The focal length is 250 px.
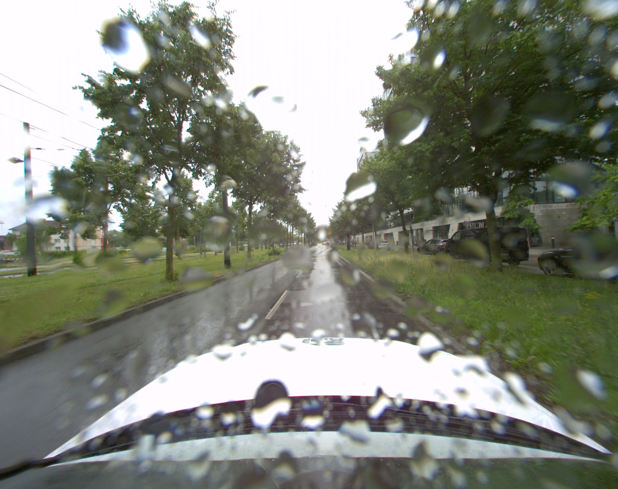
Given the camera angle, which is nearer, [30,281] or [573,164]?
[573,164]

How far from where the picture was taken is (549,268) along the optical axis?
8.66 m

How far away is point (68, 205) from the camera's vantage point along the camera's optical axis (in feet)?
97.6

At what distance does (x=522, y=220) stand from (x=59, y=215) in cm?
5002

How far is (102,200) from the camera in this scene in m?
18.8

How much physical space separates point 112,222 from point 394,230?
197 feet

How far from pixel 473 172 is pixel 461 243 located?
669 centimetres

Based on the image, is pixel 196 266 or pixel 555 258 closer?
pixel 555 258

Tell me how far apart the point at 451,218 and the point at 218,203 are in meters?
35.1

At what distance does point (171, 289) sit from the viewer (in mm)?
7728

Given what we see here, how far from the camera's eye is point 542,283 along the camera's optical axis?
656 centimetres

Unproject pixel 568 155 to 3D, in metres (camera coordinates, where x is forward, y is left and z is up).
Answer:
(6.40, -6.91, 2.33)

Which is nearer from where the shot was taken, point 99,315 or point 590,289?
point 99,315

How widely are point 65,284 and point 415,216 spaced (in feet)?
51.2

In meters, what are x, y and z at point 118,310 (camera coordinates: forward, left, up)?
(5.51, 3.99, -1.37)

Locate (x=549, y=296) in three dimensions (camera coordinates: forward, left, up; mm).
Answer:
(5453, -5419, -1145)

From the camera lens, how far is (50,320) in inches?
199

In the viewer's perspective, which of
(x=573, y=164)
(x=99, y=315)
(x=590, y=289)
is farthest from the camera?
(x=573, y=164)

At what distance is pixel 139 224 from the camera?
138ft

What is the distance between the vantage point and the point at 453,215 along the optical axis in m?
36.3

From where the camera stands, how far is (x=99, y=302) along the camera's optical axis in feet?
21.9

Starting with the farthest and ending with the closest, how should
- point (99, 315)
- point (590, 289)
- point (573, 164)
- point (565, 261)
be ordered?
1. point (565, 261)
2. point (573, 164)
3. point (590, 289)
4. point (99, 315)

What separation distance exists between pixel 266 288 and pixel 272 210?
65.4 ft
